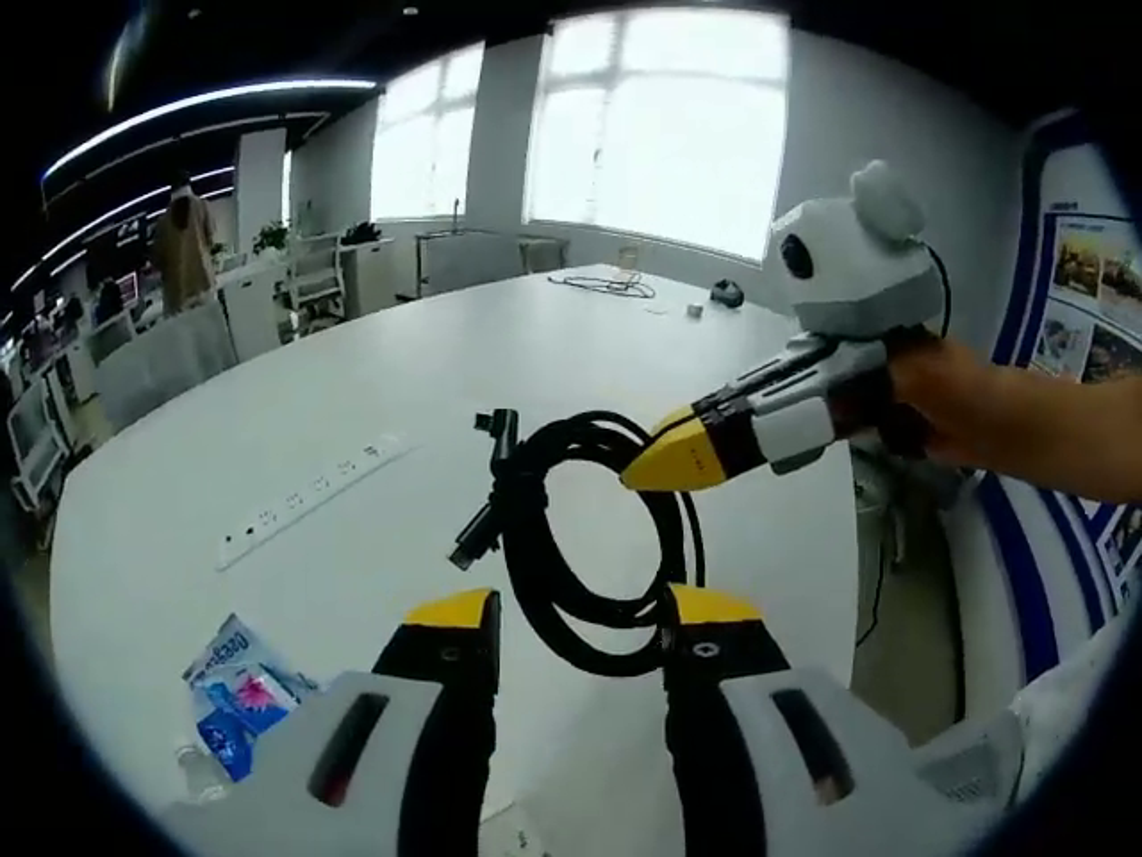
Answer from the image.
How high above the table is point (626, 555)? It's 0.0 centimetres up.
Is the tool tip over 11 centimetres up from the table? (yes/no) Yes
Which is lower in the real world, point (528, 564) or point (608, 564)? It's point (608, 564).
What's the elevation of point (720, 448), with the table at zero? Its height is 21.3 centimetres.
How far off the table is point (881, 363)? It's 26.5 centimetres up.
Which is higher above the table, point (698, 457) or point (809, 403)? Point (809, 403) is higher.
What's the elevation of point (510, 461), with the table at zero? It's 21.3 centimetres up.
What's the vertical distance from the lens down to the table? It's 29.5 centimetres up.
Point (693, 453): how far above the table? It's 20.8 centimetres up.
